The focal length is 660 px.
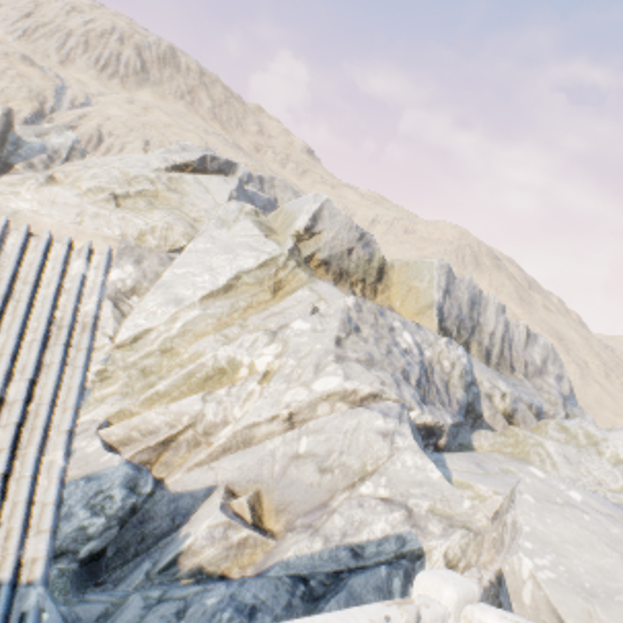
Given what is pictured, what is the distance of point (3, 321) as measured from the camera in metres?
6.15

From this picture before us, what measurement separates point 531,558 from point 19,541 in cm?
817

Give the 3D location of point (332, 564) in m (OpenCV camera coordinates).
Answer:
(0.51, 4.53, 12.65)

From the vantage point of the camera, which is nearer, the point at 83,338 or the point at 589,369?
the point at 83,338

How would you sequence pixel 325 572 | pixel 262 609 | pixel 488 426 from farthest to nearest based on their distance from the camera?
pixel 488 426 > pixel 325 572 > pixel 262 609

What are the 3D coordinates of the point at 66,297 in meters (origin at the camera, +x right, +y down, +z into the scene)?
(-2.18, -0.18, 6.56)

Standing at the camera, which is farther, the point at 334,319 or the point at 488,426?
the point at 488,426

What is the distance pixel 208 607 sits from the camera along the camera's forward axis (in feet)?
36.4

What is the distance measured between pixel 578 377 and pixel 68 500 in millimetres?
56849

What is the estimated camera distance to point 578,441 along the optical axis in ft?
69.3

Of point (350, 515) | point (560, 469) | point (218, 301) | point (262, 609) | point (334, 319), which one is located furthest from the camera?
point (218, 301)

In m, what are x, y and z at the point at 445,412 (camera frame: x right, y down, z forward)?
(4.43, 3.17, 21.17)

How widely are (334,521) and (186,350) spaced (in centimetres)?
1423

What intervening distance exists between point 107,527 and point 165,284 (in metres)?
13.5

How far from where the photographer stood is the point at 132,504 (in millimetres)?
16632

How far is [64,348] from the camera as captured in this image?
6183 mm

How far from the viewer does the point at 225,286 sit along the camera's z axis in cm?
2806

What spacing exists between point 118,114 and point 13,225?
77435 millimetres

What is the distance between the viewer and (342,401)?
1790 centimetres

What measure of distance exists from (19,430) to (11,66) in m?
83.0

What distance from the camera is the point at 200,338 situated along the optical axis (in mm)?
27016

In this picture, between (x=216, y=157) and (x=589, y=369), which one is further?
(x=589, y=369)

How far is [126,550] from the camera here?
54.0 ft
